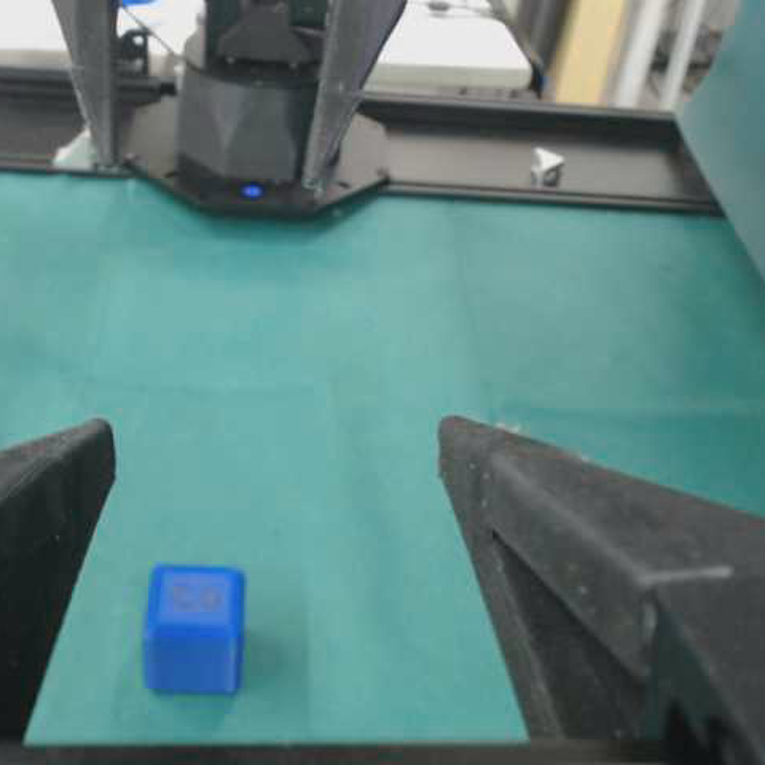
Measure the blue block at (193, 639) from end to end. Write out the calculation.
Physical span ≈ 5.3 cm
Edge pixels: (192, 693), (195, 567)
Span in pixels = sqrt((195 - 192)^2 + (693 - 567)^2) = 126 px
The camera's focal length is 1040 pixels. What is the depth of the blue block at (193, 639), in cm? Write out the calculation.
Distance from the camera = focal length * physical span / span in pixels = 1040 * 5.3 / 126 = 43.7 cm
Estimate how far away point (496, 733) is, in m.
0.433
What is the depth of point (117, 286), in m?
0.652
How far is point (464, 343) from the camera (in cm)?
64.1
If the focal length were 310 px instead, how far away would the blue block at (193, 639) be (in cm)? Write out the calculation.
Distance from the camera = focal length * physical span / span in pixels = 310 * 5.3 / 126 = 13.0 cm
